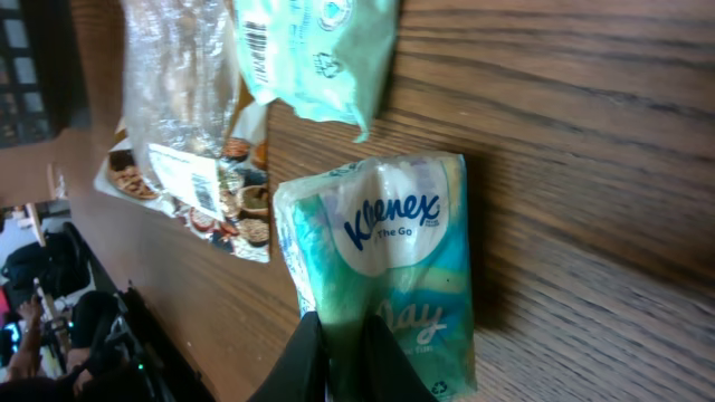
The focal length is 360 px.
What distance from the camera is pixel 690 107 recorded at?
0.08 metres

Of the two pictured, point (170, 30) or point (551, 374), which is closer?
point (551, 374)

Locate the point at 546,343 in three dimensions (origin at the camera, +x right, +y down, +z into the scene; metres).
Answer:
(0.060, 0.045, 0.111)

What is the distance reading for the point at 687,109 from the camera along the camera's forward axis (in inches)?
3.07

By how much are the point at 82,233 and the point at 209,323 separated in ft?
1.94

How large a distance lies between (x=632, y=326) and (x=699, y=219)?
3.2 cm

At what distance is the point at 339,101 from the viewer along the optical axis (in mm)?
124

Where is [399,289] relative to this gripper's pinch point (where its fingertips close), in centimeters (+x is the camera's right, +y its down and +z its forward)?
(1.2, -1.1, 0.1)

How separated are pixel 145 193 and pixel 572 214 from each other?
10.35 inches

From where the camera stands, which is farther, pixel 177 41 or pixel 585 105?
pixel 177 41

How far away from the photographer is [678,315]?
0.09 meters

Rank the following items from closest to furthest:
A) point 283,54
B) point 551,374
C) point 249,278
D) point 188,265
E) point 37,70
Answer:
1. point 551,374
2. point 283,54
3. point 249,278
4. point 188,265
5. point 37,70

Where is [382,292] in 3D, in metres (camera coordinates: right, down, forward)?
(0.007, 0.024, 0.092)

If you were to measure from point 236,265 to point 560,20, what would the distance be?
0.758 ft

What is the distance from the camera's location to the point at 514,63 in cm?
10.0

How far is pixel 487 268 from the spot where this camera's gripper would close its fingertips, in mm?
52

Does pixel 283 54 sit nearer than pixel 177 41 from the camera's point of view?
Yes

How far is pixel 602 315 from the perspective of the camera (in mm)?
99

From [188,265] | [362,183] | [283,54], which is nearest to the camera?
[362,183]

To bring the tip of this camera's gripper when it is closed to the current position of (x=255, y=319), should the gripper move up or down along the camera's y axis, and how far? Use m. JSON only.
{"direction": "down", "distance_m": 0.049}

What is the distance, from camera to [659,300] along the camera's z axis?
89 millimetres

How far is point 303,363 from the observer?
64 mm

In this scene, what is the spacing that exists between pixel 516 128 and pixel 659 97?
0.105ft

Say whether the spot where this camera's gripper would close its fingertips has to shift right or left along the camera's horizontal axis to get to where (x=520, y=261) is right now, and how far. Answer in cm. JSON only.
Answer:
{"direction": "right", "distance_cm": 5.1}

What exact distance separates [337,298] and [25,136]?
51.6 cm

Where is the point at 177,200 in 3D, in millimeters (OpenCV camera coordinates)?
(-114, 1, 232)

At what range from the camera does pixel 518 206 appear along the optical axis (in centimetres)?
10.8
